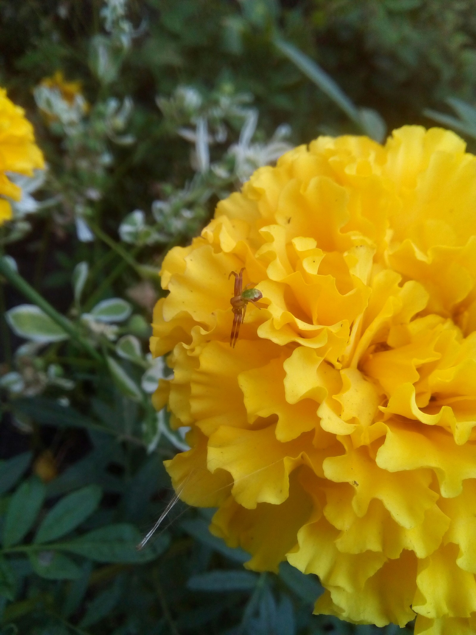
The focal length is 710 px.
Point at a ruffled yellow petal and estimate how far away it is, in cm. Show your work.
Location: (259, 524)
Edges: (225, 540), (310, 510)
Size in pixels = sqrt((310 - 225)^2 + (540 - 510)^2) = 90 px
Physical size: about 1.6 cm
Distance from the camera = focal length * physical size / size in pixels = 710 * 1.6 / 90 = 12.6 cm
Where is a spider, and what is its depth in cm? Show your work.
Location: (241, 303)
Edges: (233, 348), (244, 266)
Size in pixels = sqrt((244 - 233)^2 + (348 - 266)^2) = 83 px
Physical size: about 1.4 cm
Distance from the camera = focal length * physical size / size in pixels = 710 * 1.4 / 83 = 12.0 cm
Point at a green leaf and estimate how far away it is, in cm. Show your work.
Location: (115, 545)
Edges: (57, 544), (167, 545)
Size in pixels = sqrt((167 - 57)^2 + (545 - 544)^2) = 110 px
Physical size: about 2.3 cm
Distance from the camera = focal length * physical size / size in pixels = 710 * 2.3 / 110 = 14.8 cm
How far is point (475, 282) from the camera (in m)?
0.128
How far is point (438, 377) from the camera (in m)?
0.117
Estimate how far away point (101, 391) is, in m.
0.207
